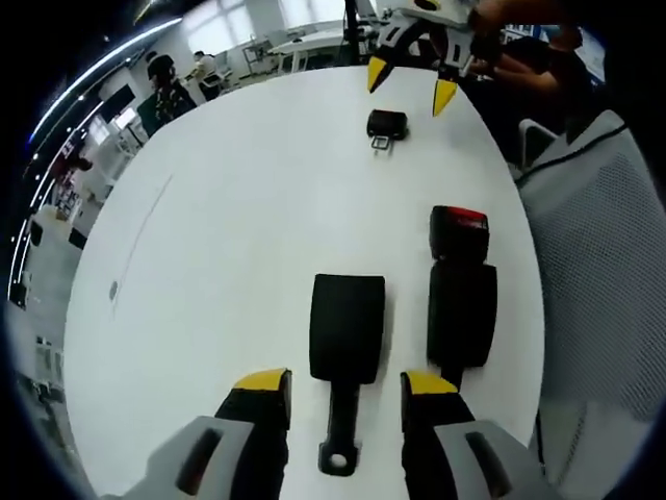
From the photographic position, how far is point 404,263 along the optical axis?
19.2cm

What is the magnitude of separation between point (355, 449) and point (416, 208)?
0.23 m

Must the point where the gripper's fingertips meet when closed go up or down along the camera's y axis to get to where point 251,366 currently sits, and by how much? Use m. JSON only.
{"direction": "down", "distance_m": 0.033}

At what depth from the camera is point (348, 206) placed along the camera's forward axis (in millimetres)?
225

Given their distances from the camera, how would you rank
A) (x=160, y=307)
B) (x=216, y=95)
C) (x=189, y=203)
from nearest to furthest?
(x=160, y=307)
(x=189, y=203)
(x=216, y=95)

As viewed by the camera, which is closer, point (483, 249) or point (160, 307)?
point (483, 249)

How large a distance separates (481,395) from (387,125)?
313mm

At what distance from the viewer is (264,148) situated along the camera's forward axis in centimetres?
29.9

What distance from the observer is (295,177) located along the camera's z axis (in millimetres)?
256

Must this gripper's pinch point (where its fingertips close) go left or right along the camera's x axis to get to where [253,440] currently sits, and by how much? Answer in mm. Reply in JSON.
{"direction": "left", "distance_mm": 32}

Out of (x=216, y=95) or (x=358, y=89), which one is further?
(x=216, y=95)

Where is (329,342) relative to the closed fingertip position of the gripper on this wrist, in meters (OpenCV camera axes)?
(-0.013, -0.005, 0.032)

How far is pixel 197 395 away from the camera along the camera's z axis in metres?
0.16

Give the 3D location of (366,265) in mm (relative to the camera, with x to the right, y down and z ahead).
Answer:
(21, 0, 196)

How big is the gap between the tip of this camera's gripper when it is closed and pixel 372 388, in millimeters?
57

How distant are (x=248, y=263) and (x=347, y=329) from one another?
0.13 m

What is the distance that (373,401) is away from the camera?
5.87 inches

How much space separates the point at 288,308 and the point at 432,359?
12.7 cm

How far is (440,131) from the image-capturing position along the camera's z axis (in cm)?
26.4

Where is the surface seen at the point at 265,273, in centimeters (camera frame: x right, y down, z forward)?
(-7.5, 0.8, 20.7)

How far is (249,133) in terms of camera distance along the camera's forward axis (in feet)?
1.09

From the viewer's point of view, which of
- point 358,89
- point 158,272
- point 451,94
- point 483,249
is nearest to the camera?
point 483,249

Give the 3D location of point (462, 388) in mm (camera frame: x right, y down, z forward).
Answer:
(97, 100, 140)

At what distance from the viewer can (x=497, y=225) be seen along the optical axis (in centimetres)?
19.2

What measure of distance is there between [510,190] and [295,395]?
1.073 ft

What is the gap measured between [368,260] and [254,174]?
8.14 inches

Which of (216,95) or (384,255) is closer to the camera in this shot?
(384,255)
